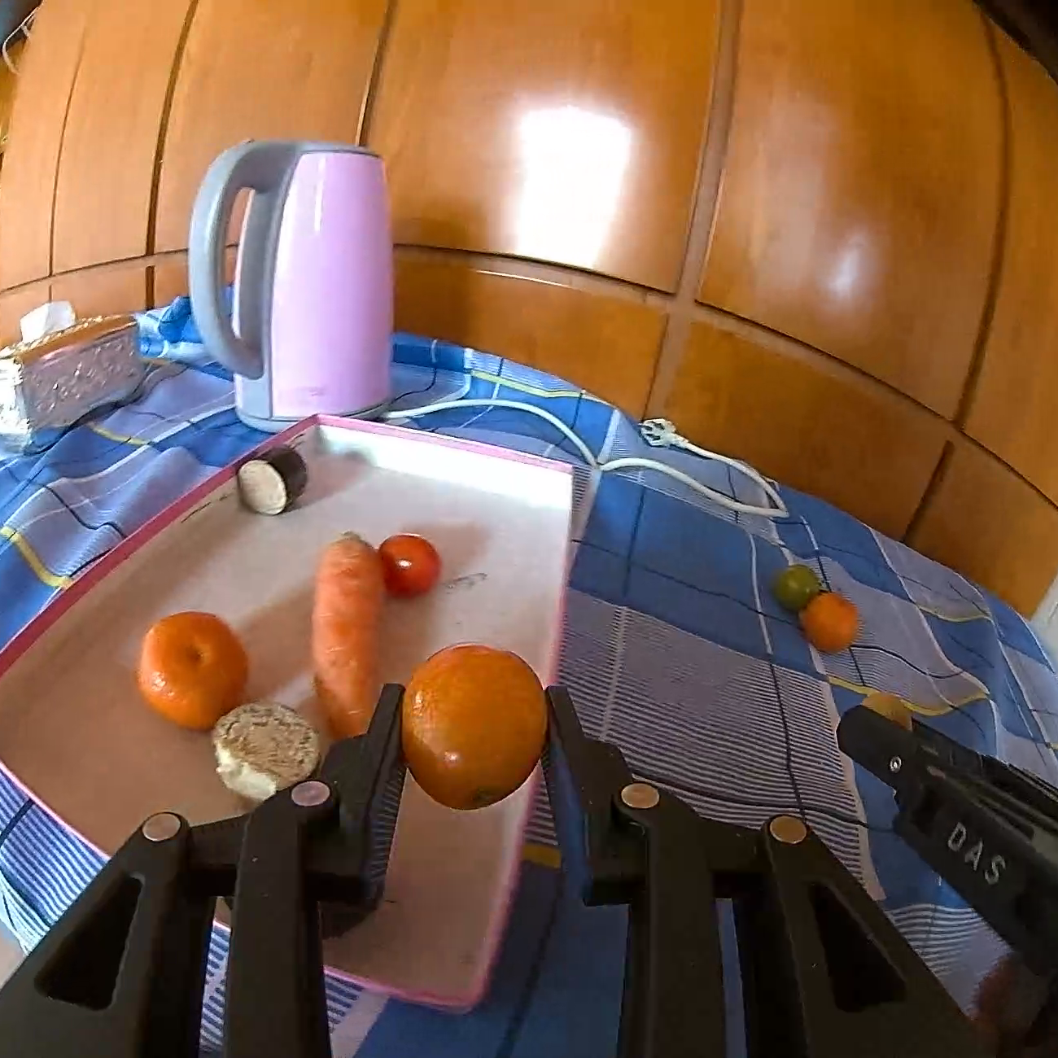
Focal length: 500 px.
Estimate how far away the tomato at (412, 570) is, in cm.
21.9
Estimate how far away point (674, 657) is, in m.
0.235
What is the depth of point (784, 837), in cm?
6.1
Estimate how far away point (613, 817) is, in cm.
7.4
